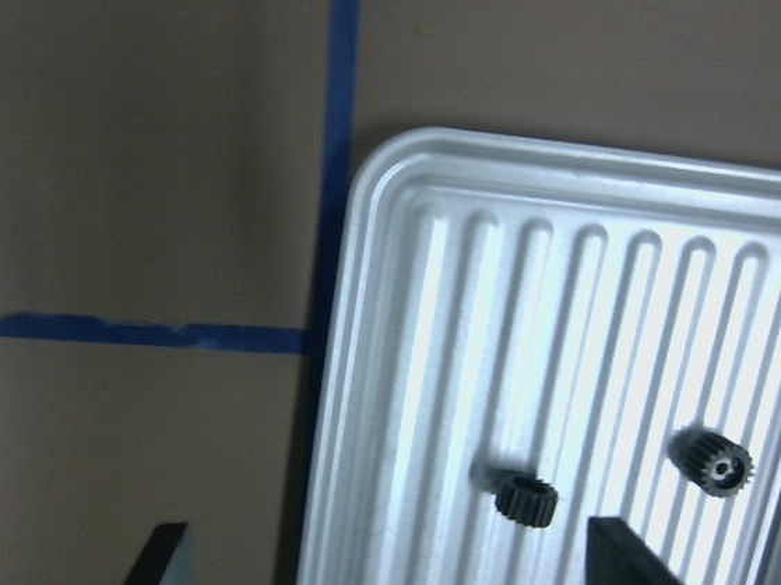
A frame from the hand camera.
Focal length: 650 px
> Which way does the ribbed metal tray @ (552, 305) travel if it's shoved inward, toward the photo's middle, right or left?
left
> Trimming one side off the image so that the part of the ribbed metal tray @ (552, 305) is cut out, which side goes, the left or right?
right
